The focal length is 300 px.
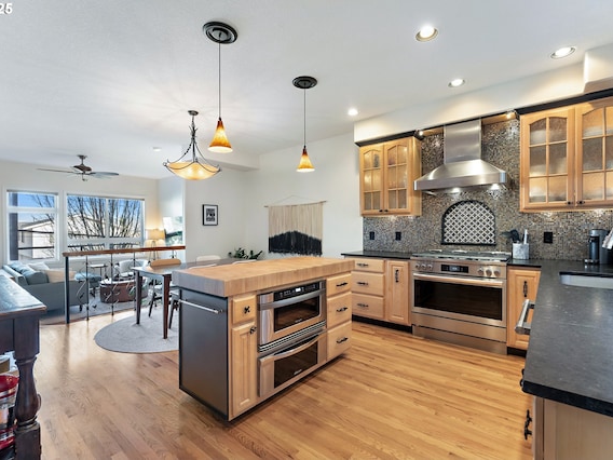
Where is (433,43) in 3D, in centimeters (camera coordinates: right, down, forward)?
(103, -151, 245)

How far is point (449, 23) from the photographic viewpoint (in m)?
2.20

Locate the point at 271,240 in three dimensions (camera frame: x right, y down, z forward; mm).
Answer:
(-711, 208, 6138)

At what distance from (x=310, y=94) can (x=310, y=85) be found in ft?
0.86

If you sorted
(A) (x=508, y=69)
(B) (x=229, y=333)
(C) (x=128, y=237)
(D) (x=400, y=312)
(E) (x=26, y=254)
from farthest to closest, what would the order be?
(C) (x=128, y=237) → (E) (x=26, y=254) → (D) (x=400, y=312) → (A) (x=508, y=69) → (B) (x=229, y=333)

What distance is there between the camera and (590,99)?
2779 millimetres

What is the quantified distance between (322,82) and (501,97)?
1.90 meters

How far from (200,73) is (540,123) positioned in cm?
342

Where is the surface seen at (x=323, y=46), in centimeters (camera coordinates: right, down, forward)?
(14, -151, 248)

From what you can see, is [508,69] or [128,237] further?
[128,237]

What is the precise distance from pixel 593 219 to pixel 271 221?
4.76 m

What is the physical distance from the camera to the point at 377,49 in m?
2.51

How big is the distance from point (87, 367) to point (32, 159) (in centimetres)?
553

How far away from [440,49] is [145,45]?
7.92 ft

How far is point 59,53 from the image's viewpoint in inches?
98.4

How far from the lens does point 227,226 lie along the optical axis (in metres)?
6.39

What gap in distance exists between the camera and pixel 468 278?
318cm

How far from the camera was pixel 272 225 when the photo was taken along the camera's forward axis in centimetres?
611

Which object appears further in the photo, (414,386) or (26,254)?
(26,254)

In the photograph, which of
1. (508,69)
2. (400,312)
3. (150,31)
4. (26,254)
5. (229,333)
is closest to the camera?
(229,333)

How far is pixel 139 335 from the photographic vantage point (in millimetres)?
3711

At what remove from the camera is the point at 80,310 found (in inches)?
197

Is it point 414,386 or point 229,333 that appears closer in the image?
point 229,333
